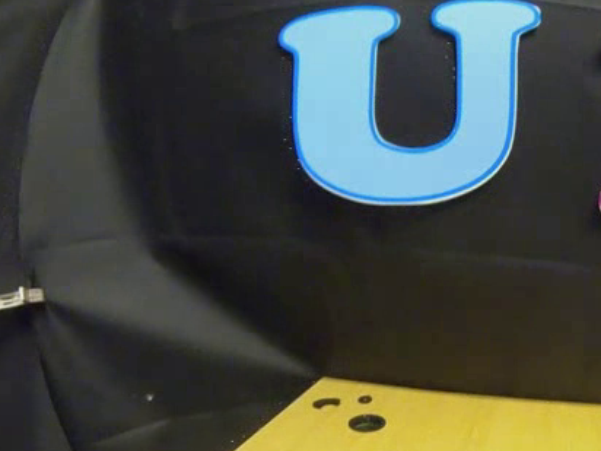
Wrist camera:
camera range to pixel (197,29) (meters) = 0.693
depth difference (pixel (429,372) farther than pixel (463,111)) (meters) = 0.092
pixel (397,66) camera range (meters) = 0.565
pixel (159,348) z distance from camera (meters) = 0.757
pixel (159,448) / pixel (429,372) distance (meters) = 0.507
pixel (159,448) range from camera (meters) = 0.728
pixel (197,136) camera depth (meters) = 0.715
